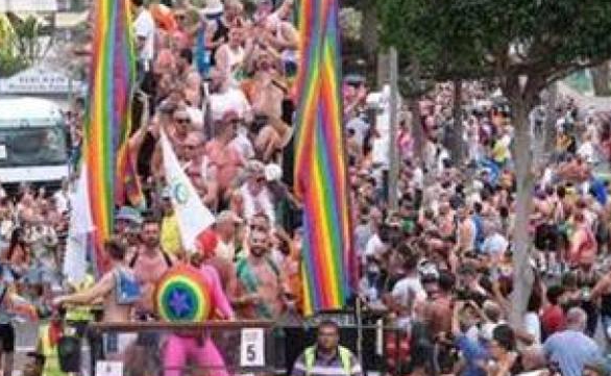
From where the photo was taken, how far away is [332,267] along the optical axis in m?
15.2

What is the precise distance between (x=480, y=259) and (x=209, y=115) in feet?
11.9

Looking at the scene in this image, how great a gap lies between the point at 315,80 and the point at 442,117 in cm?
4743

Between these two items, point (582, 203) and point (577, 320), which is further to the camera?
point (582, 203)

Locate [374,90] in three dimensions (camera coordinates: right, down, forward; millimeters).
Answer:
(1793, -2537, 50646)

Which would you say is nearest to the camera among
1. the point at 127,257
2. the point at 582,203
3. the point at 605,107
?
the point at 127,257

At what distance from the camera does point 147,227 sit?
53.6 ft

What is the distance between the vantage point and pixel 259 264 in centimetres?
1620

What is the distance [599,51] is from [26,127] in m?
19.2

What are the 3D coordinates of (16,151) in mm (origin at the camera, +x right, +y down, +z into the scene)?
(-6347, -801, 42621)

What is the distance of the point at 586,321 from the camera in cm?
1903

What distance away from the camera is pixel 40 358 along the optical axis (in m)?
14.7

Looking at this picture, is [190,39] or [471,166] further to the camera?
[471,166]

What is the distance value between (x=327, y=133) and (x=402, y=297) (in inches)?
132

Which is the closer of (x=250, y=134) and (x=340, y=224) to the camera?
(x=340, y=224)

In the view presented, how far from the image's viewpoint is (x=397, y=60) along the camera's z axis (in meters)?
35.8

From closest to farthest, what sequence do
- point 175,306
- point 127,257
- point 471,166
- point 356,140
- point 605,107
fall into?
point 175,306
point 127,257
point 356,140
point 471,166
point 605,107

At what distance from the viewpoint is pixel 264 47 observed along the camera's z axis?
2477cm

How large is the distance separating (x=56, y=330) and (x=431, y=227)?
1136 centimetres

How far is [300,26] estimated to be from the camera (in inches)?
649

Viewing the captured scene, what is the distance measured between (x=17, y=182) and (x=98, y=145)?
26.7m

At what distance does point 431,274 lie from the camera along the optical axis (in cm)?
1880

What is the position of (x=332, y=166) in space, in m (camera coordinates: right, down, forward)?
(0.21, -0.17, 15.34)
